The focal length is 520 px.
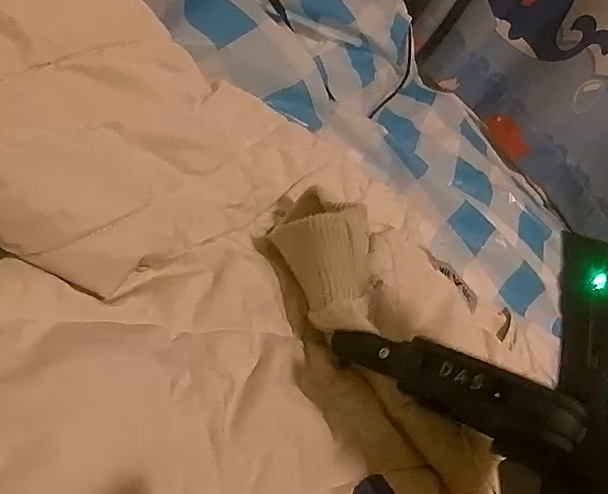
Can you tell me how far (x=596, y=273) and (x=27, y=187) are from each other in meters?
0.250

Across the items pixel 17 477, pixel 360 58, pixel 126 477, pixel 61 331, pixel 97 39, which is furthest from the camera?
pixel 360 58

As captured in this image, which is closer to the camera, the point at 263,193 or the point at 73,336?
the point at 73,336

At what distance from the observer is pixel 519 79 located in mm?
867

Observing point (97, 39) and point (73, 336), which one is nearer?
point (73, 336)

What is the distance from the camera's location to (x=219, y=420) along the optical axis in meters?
0.210

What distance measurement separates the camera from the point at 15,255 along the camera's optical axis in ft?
0.640

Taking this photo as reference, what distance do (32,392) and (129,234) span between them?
0.092 meters

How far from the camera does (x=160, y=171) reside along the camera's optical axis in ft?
0.881

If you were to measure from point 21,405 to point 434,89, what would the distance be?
0.705 meters

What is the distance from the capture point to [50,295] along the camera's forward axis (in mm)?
198

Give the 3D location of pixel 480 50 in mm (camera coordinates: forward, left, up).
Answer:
(829, -320, 344)

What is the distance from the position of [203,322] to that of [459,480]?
0.175 metres

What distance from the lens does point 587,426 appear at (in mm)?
188

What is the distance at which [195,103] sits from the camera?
312mm

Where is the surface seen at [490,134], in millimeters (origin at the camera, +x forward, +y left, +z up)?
(903, -348, 212)

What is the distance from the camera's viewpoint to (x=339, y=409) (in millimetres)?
270

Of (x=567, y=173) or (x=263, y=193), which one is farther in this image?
(x=567, y=173)

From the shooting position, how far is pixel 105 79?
255 mm

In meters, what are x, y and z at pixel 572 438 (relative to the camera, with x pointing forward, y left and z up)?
(0.185, -0.115, -0.069)

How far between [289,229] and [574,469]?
0.203 meters

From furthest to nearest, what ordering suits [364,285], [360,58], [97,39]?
1. [360,58]
2. [364,285]
3. [97,39]

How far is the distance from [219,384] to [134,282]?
0.063 metres
